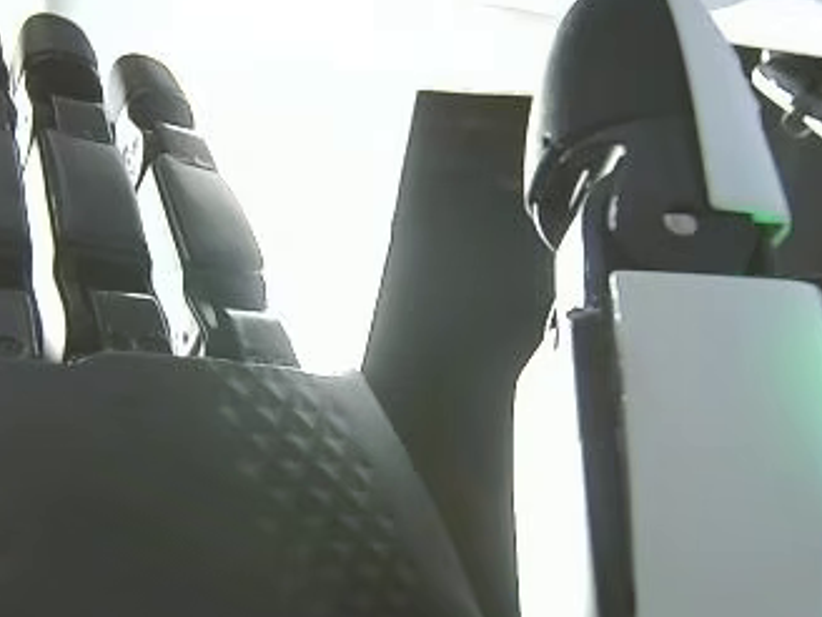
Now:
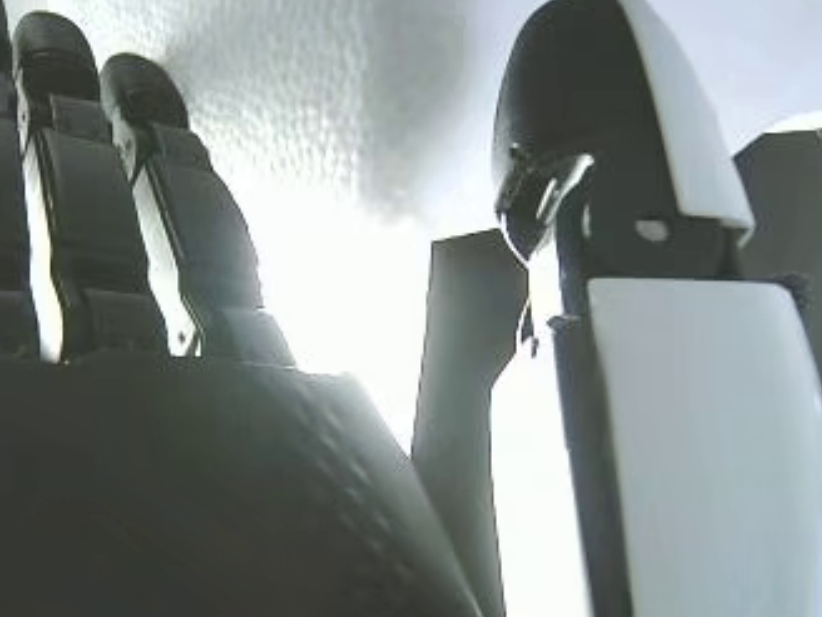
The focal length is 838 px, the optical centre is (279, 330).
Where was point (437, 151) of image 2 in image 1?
out of view
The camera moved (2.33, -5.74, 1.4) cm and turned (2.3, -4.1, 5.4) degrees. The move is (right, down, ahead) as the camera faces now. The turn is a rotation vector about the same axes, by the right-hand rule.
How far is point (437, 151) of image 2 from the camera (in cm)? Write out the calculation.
Same point in image 1: out of view, so can't triangulate
Depth by eye ≈ 16.1 cm
